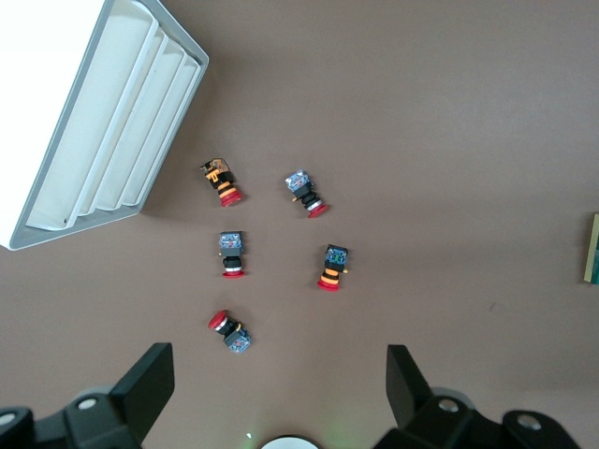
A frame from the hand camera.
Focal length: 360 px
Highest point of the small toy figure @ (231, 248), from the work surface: 1.2 inches.
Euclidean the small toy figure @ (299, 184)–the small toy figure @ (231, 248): 6.1 inches.
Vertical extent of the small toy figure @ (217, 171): 1.4 inches.
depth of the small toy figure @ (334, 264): 23.8 inches.
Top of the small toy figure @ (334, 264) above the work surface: 1.2 inches.
